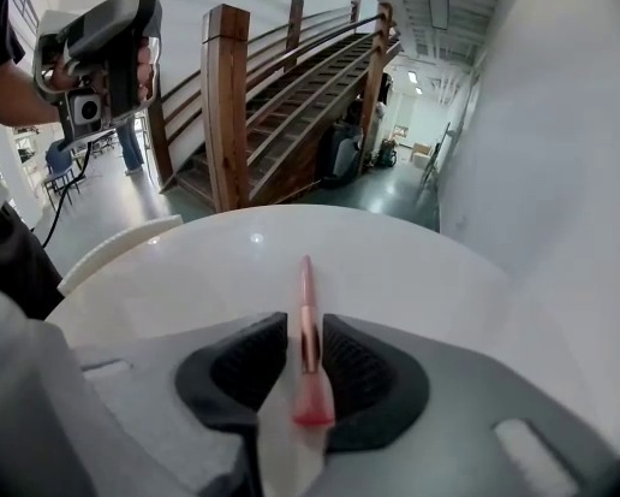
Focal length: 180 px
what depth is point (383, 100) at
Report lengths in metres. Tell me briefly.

Roughly 2.79 metres from the viewpoint.

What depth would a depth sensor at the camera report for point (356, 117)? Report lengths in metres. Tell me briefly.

2.17 metres or so.

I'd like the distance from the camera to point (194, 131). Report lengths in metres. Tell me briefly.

Maybe 1.66 metres.

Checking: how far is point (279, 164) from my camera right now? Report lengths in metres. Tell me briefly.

Around 1.36 metres.

